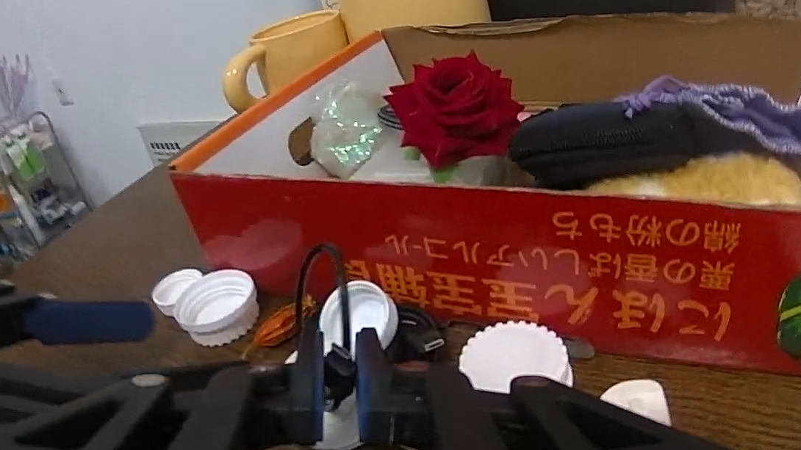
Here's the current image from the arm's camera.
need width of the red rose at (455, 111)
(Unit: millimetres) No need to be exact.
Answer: It's about 51 millimetres across.
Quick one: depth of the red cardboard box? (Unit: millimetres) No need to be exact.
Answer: Estimated at 149 millimetres.
